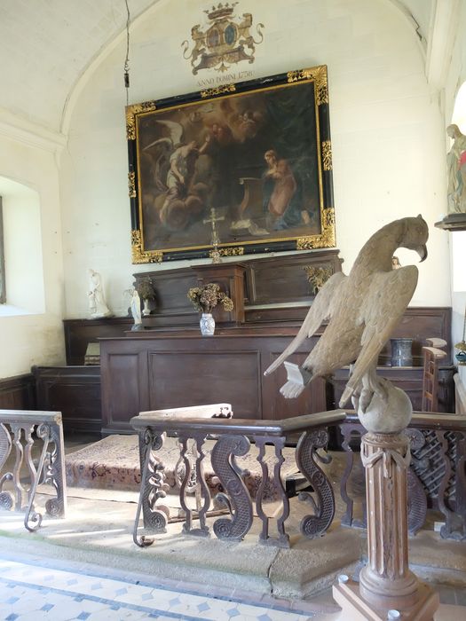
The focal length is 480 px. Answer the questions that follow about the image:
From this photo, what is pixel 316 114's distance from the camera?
5.83m

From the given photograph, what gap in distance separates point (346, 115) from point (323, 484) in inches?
186

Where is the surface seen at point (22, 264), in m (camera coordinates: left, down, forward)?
(3.04, -0.66, 6.90)

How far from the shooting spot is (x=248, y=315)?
618 centimetres

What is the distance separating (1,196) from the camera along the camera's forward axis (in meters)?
6.87

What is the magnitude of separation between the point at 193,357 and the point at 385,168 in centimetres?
317

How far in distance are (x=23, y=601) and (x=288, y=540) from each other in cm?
133

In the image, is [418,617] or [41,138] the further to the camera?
[41,138]

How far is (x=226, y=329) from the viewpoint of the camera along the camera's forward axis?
5.74m

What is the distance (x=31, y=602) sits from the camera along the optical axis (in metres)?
2.31

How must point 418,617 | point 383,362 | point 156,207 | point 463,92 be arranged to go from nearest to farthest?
point 418,617 < point 463,92 < point 383,362 < point 156,207

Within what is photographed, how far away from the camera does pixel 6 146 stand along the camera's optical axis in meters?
6.32

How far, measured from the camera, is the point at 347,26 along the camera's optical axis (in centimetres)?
578

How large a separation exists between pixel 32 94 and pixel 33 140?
0.60 m

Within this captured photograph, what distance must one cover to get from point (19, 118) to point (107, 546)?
19.0 feet

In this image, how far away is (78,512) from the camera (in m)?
3.26

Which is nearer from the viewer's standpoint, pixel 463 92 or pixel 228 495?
pixel 228 495

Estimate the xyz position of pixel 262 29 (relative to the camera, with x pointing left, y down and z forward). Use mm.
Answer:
(-377, -3612, 6137)

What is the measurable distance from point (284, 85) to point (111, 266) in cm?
339

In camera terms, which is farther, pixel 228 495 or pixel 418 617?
pixel 228 495

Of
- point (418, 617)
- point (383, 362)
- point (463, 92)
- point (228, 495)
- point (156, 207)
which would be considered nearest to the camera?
point (418, 617)

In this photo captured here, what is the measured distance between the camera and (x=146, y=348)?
211 inches

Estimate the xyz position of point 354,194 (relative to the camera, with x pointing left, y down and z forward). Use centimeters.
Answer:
(-148, -141, 579)
